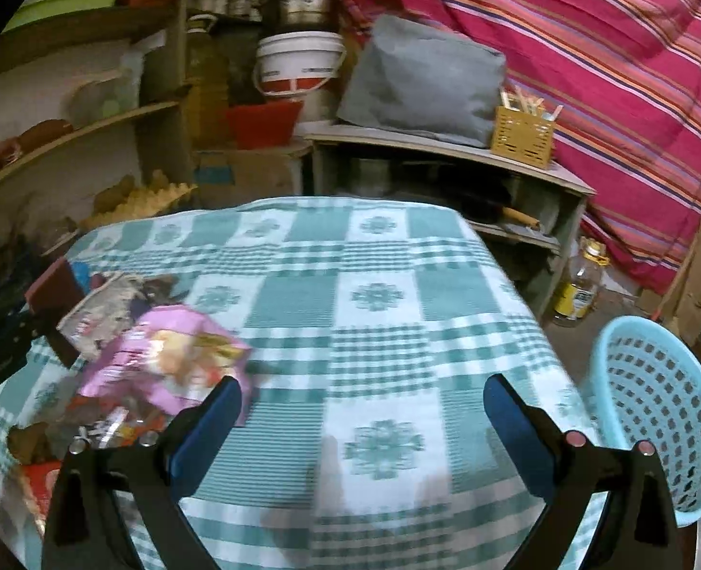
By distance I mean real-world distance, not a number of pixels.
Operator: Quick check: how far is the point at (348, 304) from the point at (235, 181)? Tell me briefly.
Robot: roughly 24 in
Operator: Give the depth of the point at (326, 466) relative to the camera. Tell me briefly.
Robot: Looks like 6 in.
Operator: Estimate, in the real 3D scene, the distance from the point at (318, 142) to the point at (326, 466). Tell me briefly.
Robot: Roughly 30 in.
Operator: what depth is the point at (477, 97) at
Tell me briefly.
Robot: Approximately 23 in.
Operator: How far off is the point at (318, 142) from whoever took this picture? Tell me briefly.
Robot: About 29 in from the camera.
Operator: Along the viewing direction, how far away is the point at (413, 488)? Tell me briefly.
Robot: Close to 5 in.
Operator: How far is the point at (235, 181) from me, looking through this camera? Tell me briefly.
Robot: The depth is 28 in.
